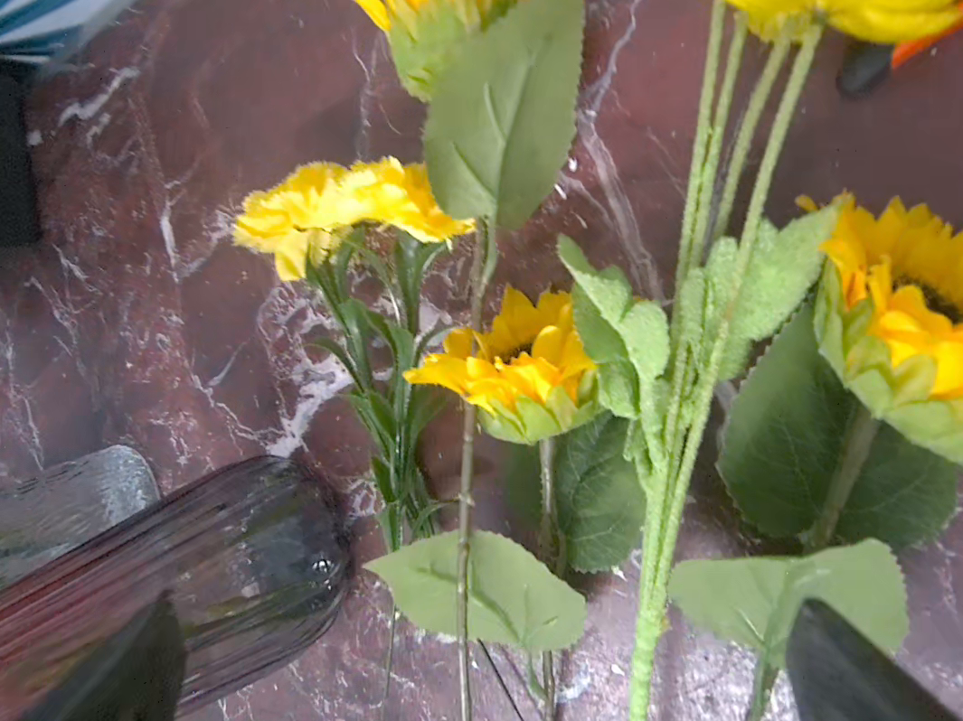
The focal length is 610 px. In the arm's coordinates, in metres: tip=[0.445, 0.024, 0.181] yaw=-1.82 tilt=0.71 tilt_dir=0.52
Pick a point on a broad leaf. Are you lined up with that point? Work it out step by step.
Broad leaf: pixel (740, 599)
Where the gripper would land if lowered straight down: (683, 450)
Gap right in the picture ~ 0.018 m
Gap up in the picture ~ -0.045 m
Picture right, in the arm's axes = (cos(yaw), sin(yaw)) = (cos(-1.82), sin(-1.82)) = (-0.247, -0.969)
Picture up, in the arm's axes = (-sin(yaw), cos(yaw)) = (0.969, -0.247)
Move = gap right * picture right + gap up * picture up = 0.018 * (-0.247, -0.969) + (-0.045) * (0.969, -0.247) = (-0.048, -0.006) m
New position = tip + move = (0.445, 0.024) + (-0.048, -0.006) = (0.397, 0.018) m
Distance to move = sqrt((-0.048)**2 + (-0.006)**2) = 0.048 m
Lined up (within 0.02 m)? 0.048 >= 0.02, so no
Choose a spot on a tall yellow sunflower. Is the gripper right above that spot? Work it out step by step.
Tall yellow sunflower: pixel (944, 343)
Where the gripper would land if lowered straight down: (683, 450)
Gap right in the picture ~ 0.068 m
Gap up in the picture ~ 0.039 m
Picture right, in the arm's axes = (cos(yaw), sin(yaw)) = (cos(-1.82), sin(-1.82)) = (-0.247, -0.969)
Picture up, in the arm's axes = (-sin(yaw), cos(yaw)) = (0.969, -0.247)
Move = gap right * picture right + gap up * picture up = 0.068 * (-0.247, -0.969) + 0.039 * (0.969, -0.247) = (0.021, -0.076) m
New position = tip + move = (0.445, 0.024) + (0.021, -0.076) = (0.466, -0.052) m
Distance to move = sqrt(0.021**2 + (-0.076)**2) = 0.079 m
Lined up (within 0.02 m)? 0.079 >= 0.02, so no
